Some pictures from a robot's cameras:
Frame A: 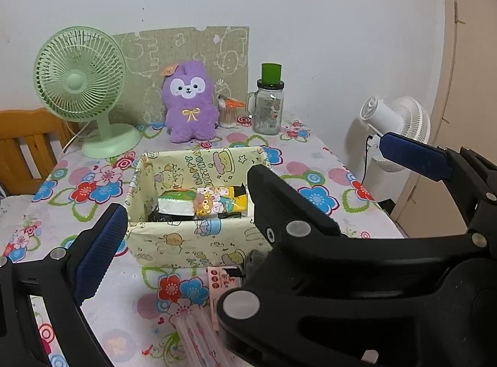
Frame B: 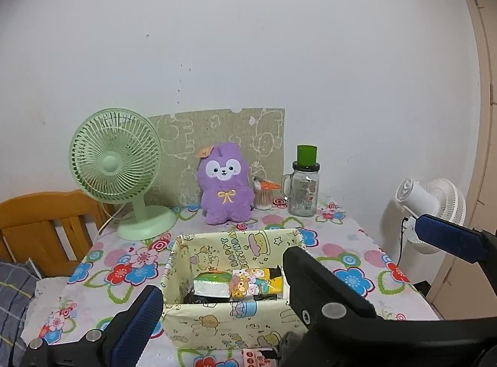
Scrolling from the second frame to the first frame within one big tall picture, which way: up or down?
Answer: down
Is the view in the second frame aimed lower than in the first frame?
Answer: no
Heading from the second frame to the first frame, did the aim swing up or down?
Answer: down
